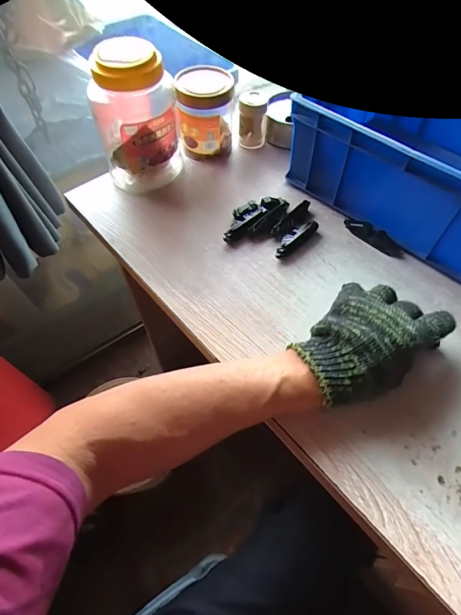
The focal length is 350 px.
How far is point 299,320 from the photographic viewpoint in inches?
16.45

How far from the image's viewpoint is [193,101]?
52.1 centimetres

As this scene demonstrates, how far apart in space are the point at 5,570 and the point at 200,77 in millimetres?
586

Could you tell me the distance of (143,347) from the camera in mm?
1186

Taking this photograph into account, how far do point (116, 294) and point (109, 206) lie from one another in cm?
88.8

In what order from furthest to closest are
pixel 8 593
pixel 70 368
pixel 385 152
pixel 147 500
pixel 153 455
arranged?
pixel 70 368, pixel 147 500, pixel 385 152, pixel 153 455, pixel 8 593

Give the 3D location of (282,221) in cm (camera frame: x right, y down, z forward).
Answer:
(7.0, -11.7, 48.2)

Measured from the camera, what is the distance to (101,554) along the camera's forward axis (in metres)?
0.790

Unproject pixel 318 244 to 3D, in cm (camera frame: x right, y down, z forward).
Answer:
(12.1, -8.6, 48.5)

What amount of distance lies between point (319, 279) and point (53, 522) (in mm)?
364

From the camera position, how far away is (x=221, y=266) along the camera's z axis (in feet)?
1.521

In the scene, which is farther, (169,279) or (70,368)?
(70,368)

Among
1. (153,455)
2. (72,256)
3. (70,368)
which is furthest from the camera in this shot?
(72,256)

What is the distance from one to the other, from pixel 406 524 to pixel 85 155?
1.230 meters

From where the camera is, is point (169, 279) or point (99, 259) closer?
point (169, 279)

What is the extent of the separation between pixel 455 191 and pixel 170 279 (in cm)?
33.5

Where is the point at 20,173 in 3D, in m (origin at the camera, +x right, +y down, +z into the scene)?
(-0.330, -0.212, 0.557)

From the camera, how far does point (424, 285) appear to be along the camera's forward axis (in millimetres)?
444

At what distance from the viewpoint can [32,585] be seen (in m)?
0.196

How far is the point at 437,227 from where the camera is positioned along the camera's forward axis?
0.422 m

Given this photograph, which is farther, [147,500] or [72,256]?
[72,256]

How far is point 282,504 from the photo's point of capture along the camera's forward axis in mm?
583

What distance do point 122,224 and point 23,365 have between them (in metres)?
0.932
